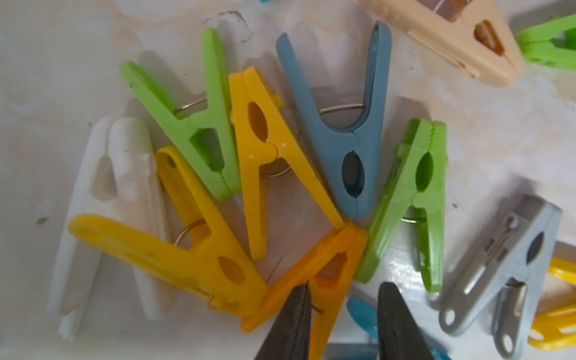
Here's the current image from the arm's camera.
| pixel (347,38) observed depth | 0.090 m |
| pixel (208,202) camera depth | 0.097 m |
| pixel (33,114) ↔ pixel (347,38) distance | 0.100 m |
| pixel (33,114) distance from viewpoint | 0.104 m |
